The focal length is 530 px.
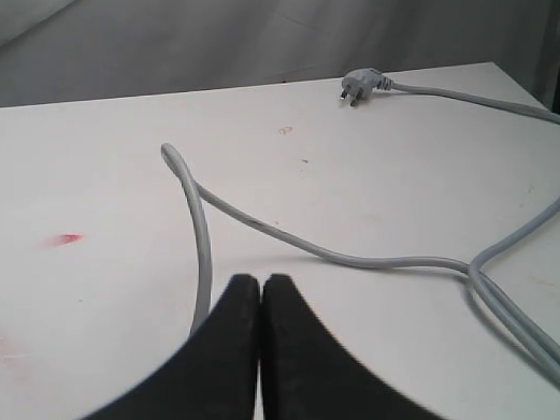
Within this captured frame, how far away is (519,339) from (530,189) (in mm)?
176

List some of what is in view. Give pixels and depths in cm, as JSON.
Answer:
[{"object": "plug", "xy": [359, 86], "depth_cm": 60.6}]

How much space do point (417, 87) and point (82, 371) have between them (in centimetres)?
48.0

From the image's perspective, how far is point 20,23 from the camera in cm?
86.1

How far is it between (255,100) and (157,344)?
372 millimetres

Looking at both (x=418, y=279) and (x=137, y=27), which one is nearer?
(x=418, y=279)

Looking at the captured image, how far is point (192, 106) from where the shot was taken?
63.6cm

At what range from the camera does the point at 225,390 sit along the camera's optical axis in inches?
2.76

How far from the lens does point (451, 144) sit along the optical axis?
53.2 centimetres

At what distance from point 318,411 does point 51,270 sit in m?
0.389

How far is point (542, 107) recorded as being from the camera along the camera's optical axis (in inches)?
22.83

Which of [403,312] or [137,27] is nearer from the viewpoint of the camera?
[403,312]

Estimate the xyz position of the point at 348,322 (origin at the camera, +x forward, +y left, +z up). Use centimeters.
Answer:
(35.5, -4.5, -7.4)

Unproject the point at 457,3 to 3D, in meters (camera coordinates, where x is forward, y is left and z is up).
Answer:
(0.930, -0.307, 0.358)

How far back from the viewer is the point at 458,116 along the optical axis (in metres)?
0.579

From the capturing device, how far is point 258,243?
16.68 inches

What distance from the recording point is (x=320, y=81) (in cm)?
67.9

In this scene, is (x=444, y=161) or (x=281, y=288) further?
(x=444, y=161)
